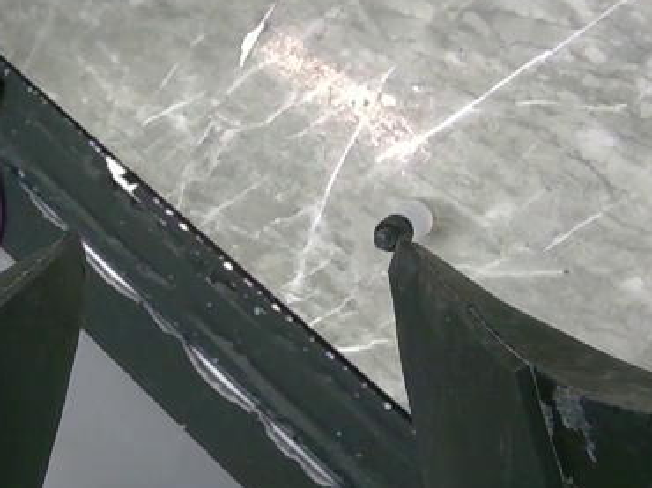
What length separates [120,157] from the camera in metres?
0.437

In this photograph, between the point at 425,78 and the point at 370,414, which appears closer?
the point at 425,78

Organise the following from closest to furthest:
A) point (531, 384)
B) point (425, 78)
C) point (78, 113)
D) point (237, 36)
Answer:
point (531, 384) < point (425, 78) < point (237, 36) < point (78, 113)

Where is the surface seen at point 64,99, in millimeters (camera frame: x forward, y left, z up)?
(445, 176, 97)

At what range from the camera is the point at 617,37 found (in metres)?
0.311

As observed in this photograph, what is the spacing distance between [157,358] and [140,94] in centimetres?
17.2

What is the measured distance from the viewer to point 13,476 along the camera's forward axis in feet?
0.354

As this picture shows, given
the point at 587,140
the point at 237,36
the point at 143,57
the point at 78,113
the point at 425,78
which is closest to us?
the point at 587,140

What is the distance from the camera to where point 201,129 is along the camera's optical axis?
40.7 cm

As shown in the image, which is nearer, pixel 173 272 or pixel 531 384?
pixel 531 384

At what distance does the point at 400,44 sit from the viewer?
34.9 centimetres

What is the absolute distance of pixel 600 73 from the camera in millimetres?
317

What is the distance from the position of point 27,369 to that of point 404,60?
27.9 cm

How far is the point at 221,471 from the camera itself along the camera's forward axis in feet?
1.491

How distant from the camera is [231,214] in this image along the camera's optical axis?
1.353 feet

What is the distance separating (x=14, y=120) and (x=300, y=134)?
0.730ft

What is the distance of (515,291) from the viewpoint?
0.357 m

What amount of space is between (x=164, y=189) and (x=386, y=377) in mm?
175

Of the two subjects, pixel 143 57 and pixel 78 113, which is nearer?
pixel 143 57

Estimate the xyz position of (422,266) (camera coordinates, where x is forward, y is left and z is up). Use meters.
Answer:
(0.127, -0.017, -0.004)

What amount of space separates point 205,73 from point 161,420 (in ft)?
0.759

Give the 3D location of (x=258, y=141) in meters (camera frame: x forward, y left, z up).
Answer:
(0.394, 0.039, 0.059)

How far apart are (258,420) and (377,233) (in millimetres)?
166
